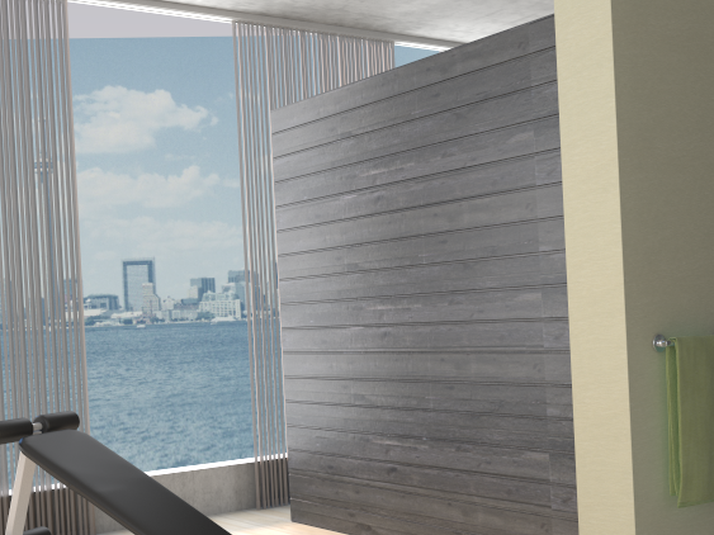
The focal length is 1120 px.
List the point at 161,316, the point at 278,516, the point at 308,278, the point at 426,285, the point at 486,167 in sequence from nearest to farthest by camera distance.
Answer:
the point at 486,167 → the point at 426,285 → the point at 308,278 → the point at 278,516 → the point at 161,316

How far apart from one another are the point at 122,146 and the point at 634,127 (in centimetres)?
3324

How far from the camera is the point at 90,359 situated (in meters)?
34.6

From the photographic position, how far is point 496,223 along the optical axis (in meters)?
4.47

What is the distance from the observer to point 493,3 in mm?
6332

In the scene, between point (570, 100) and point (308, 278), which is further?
point (308, 278)

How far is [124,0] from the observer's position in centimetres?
600

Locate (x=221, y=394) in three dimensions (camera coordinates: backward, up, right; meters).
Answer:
(-34.78, -3.92, -4.15)

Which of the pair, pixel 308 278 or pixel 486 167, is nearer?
pixel 486 167

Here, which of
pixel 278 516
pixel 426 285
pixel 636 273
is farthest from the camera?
pixel 278 516

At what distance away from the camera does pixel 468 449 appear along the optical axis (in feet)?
15.2

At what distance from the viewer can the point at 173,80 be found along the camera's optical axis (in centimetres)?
3515

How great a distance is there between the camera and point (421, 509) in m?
4.91

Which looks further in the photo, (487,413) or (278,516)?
(278,516)

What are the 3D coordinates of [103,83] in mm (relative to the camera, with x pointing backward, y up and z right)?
(-35007, 5539, -7610)

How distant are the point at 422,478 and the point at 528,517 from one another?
2.25 ft

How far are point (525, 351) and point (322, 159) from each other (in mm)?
1679

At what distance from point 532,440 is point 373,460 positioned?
112cm

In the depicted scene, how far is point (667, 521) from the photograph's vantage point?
9.13 feet

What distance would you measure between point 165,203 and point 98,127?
301 centimetres

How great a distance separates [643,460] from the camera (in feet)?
9.00

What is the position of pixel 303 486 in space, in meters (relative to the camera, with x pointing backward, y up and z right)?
(-5.74, -1.12, -0.27)

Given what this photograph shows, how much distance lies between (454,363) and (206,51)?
3170 cm
